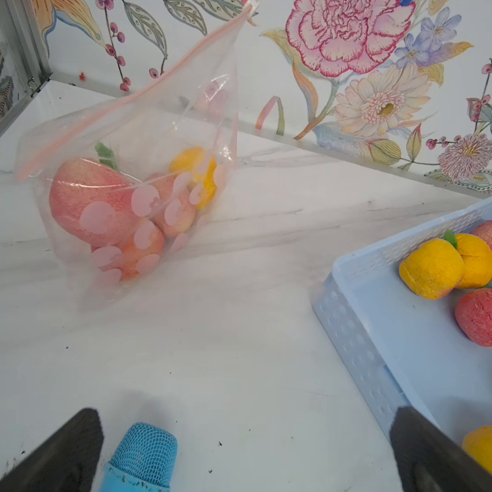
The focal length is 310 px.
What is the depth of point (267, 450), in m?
0.27
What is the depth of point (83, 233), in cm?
22.5
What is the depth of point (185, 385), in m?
0.28
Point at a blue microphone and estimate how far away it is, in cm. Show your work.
Pixel: (142, 459)
Opposite edges: (104, 474), (169, 491)
Apparent span = sqrt((169 - 104)^2 + (491 - 474)^2) = 67 px
Physical span: about 4.5 cm
Depth = focal length * physical span / apparent span = 310 * 4.5 / 67 = 20.8 cm
